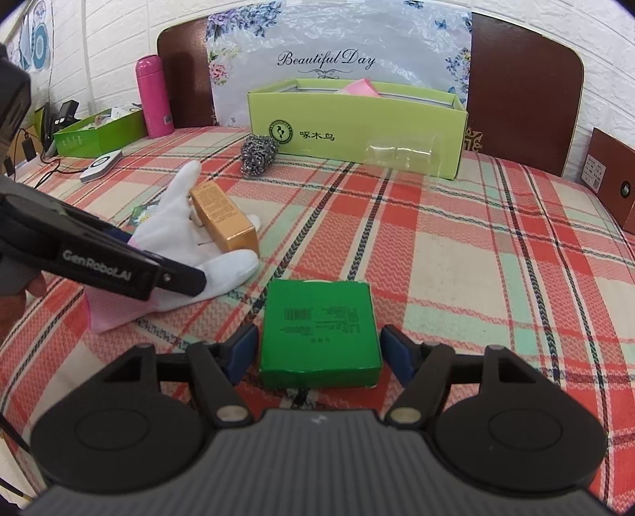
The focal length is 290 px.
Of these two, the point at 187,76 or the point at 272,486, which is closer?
the point at 272,486

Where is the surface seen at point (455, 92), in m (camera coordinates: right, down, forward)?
(0.219, -0.262, 0.383)

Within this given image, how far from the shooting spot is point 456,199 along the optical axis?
29.9 centimetres

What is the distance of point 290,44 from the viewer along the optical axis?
41.6 cm

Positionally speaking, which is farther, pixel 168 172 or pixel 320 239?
pixel 168 172

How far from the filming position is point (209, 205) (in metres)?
0.22

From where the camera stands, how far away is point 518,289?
0.638 feet

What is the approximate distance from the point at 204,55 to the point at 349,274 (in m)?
0.56

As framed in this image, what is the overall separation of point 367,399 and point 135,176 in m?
0.43

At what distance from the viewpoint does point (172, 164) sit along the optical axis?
1.283ft

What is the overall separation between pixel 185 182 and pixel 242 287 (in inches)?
4.38

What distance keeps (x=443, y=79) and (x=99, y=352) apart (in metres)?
0.54

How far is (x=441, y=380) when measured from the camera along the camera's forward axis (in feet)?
0.23

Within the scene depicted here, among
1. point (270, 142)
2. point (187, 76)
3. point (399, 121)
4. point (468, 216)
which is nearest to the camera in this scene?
point (468, 216)

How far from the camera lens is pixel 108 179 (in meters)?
0.37

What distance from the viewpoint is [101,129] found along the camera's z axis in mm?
445

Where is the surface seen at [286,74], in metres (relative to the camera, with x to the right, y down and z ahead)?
(-0.057, -0.326, 0.455)

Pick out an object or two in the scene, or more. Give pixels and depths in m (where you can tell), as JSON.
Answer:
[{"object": "clear plastic shell", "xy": [400, 153]}, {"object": "pink bottle", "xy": [155, 95], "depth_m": 0.499}, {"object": "plain green box", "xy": [319, 330], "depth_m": 0.134}, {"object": "green tray", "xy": [99, 133], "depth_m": 0.446}]
